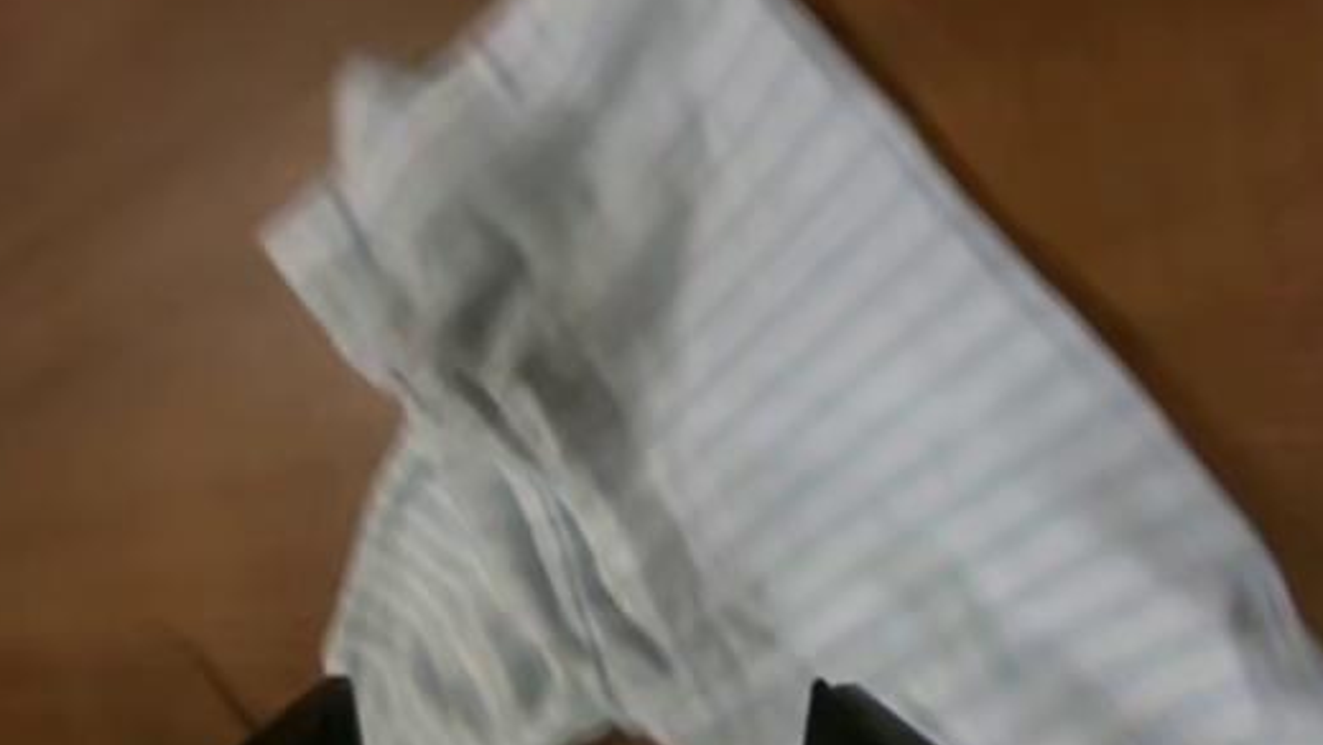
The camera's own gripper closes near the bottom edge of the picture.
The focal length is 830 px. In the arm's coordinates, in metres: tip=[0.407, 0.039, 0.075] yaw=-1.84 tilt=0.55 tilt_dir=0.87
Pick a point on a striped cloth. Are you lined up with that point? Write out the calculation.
Striped cloth: at (783, 460)
Where the gripper would land: (812, 511)
Gap right in the image ~ -0.007 m
Gap up in the image ~ 0.011 m
Image right, in the arm's axes = (cos(yaw), sin(yaw)) = (cos(-1.84), sin(-1.84)) = (-0.266, -0.964)
Image up, in the arm's axes = (-sin(yaw), cos(yaw)) = (0.964, -0.266)
Move = gap right * image right + gap up * image up = -0.007 * (-0.266, -0.964) + 0.011 * (0.964, -0.266) = (0.012, 0.004) m
Goal = tip + move = (0.407, 0.039) + (0.012, 0.004) = (0.419, 0.043) m
Length of the move = sqrt(0.012**2 + 0.004**2) = 0.013 m
Lined up (within 0.02 m)? 0.013 < 0.02, so yes
